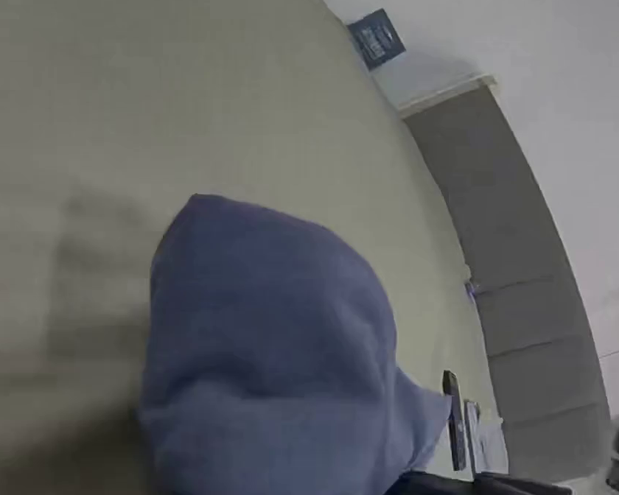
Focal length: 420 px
camera-nearest of the spot at (590, 66) and the spot at (43, 439) ... spot at (43, 439)
nearer the camera, the spot at (596, 270) or the spot at (296, 315) ... spot at (296, 315)
farther from lens, the spot at (440, 14) or the spot at (518, 427) ... spot at (440, 14)
depth to the spot at (578, 241) (inches) ... 83
the spot at (518, 427) → the spot at (590, 66) length (inches) ... 51
